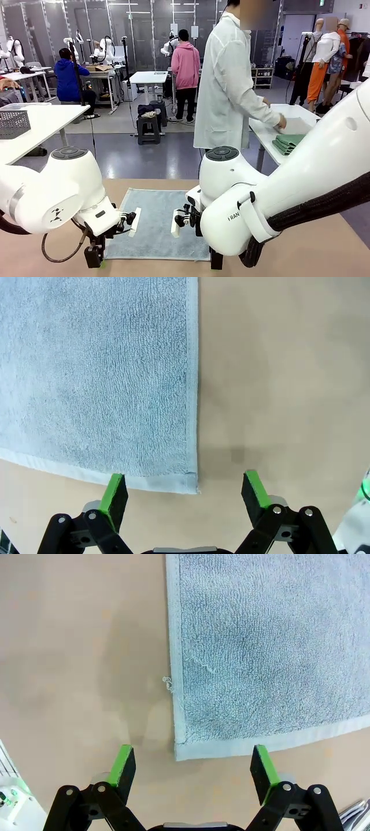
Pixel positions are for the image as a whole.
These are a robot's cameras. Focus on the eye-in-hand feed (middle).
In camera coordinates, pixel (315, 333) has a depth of 11.6cm.
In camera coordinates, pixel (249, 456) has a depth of 15.3cm.
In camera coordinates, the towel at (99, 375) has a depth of 14.4cm.
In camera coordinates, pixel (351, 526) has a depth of 28.3cm.
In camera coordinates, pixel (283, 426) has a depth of 14.1cm.
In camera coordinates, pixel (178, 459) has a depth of 16.0cm.
